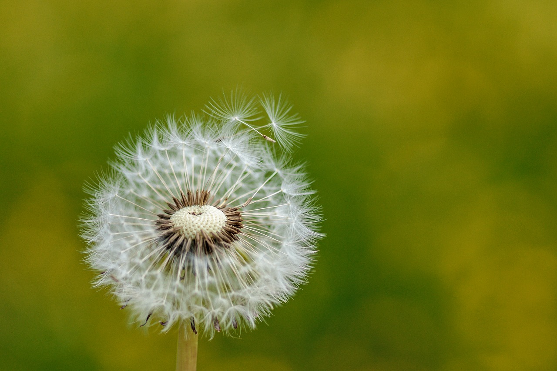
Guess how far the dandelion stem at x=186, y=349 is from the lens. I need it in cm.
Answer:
15
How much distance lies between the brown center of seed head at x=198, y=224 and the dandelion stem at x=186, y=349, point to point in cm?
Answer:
2
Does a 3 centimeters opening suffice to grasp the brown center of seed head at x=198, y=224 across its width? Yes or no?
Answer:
yes
